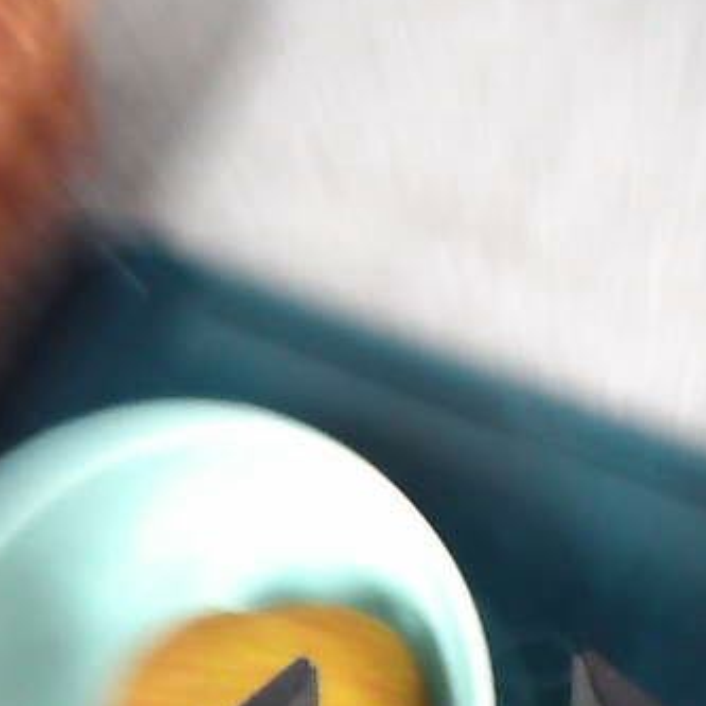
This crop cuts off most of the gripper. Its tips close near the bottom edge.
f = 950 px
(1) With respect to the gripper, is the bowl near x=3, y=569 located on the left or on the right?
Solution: left
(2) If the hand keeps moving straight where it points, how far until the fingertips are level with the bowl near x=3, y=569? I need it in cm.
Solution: 7.1
